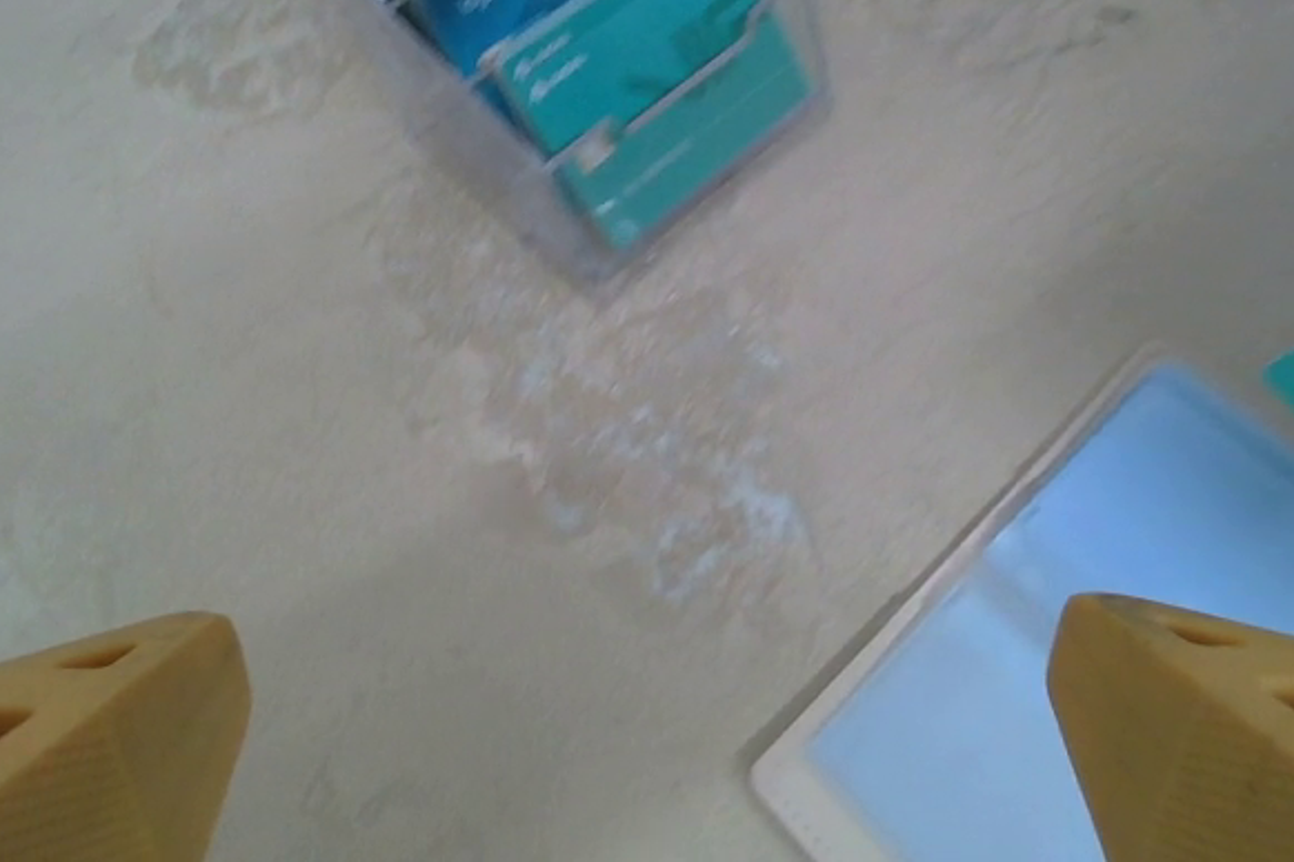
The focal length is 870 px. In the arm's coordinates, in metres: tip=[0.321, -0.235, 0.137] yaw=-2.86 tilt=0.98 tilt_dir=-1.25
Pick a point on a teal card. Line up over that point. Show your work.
Teal card: pixel (588, 72)
Where the gripper would land: (661, 738)
Offset right in the picture ≈ -0.018 m
Offset up in the picture ≈ 0.161 m
Picture right, in the arm's axes = (cos(yaw), sin(yaw)) = (cos(-2.86), sin(-2.86)) = (-0.961, -0.278)
Picture up, in the arm's axes = (-sin(yaw), cos(yaw)) = (0.278, -0.961)
Move = offset right * picture right + offset up * picture up = -0.018 * (-0.961, -0.278) + 0.161 * (0.278, -0.961) = (0.062, -0.150) m
New position = tip + move = (0.321, -0.235) + (0.062, -0.150) = (0.383, -0.385) m
Length of the move = sqrt(0.062^2 + (-0.150)^2) = 0.162 m
Lined up already (within 0.02 m)? 0.162 >= 0.02, so no
